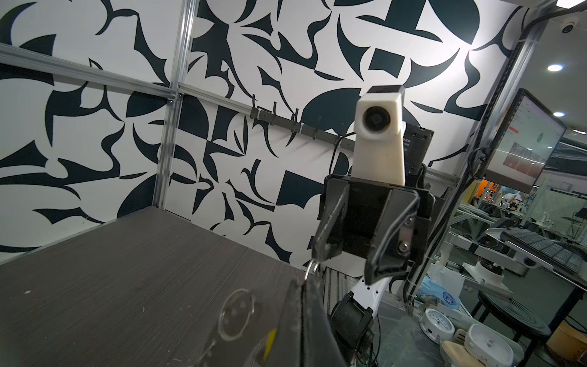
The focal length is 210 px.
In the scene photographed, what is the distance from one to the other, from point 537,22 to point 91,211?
53.03 inches

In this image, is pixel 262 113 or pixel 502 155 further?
pixel 262 113

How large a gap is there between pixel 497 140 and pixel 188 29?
98.6 cm

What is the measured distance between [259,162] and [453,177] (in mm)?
652

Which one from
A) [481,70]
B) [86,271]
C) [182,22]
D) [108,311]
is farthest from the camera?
[182,22]

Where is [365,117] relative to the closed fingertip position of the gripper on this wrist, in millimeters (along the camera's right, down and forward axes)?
(53, -95, 72)

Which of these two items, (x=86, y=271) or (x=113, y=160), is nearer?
(x=86, y=271)

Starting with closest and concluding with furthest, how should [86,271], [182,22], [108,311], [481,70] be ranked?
[108,311], [86,271], [481,70], [182,22]

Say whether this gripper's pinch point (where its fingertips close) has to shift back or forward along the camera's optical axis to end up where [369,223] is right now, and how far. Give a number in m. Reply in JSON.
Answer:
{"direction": "forward", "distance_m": 0.097}

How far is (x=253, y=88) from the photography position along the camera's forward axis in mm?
729

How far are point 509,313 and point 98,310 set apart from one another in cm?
181.1

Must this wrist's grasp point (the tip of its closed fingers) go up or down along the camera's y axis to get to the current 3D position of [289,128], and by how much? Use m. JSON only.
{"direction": "up", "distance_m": 0.200}

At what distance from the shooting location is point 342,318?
43.1 centimetres

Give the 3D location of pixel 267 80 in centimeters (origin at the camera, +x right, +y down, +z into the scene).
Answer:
(-11.9, -30.9, 71.7)

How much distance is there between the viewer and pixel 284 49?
2.271 feet

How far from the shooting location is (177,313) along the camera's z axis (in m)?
0.46

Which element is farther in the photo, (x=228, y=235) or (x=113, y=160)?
(x=228, y=235)

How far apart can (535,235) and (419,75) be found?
1.786 feet

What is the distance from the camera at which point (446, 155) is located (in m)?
0.66

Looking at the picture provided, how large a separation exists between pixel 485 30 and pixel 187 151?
1056 millimetres

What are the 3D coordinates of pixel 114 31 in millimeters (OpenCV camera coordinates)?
(-489, -351, 533)

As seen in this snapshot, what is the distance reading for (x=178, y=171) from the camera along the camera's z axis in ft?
2.73

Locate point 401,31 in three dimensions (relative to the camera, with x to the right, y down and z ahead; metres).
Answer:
(0.307, -0.411, 0.629)

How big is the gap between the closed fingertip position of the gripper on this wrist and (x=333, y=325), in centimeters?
42.7

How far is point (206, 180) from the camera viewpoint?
81.8 cm

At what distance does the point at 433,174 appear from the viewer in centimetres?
66.0

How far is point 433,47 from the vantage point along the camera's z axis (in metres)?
0.62
